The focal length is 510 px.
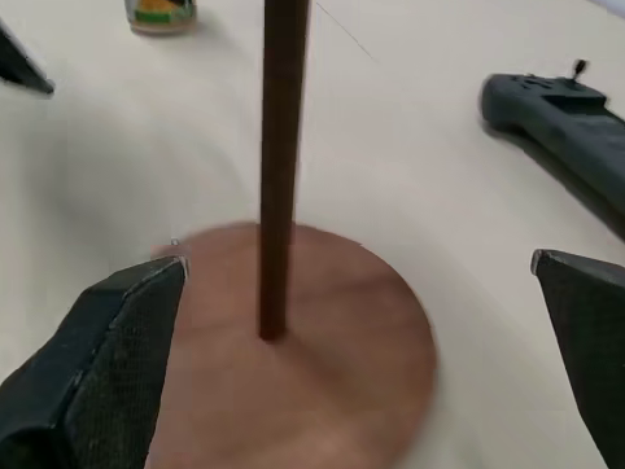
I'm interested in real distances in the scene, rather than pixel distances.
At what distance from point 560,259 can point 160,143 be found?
27.7 centimetres

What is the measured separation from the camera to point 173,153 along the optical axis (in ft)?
1.036

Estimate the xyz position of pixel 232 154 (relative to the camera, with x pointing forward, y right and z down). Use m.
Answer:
(0.321, -0.050, -0.050)

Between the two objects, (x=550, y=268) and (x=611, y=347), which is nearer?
(x=611, y=347)

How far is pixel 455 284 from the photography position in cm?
26.0

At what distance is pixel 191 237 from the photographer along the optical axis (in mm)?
249

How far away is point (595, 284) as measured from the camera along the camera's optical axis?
8.2 centimetres

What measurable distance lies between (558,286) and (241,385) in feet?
0.433

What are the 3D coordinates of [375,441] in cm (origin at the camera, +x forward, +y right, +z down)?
(18.4, 2.3, 7.4)

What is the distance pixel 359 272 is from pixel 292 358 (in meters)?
0.059

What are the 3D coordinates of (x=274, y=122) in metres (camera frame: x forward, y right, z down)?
(0.144, -0.011, -0.032)

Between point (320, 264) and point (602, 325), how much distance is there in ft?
0.560

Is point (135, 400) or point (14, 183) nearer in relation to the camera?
point (135, 400)

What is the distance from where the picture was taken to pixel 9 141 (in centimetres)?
30.8

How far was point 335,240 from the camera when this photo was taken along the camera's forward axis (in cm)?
25.9

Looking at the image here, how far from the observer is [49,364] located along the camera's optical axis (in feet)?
0.205

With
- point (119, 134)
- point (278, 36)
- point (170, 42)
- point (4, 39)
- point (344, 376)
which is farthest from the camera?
point (170, 42)

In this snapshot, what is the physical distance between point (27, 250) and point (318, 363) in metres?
0.151

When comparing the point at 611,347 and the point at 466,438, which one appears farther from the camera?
the point at 466,438

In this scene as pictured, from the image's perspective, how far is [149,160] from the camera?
309 mm

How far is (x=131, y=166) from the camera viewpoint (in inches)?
11.90

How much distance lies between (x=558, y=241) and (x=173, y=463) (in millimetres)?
238

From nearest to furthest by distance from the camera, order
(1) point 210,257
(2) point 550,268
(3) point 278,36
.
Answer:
(2) point 550,268 < (3) point 278,36 < (1) point 210,257
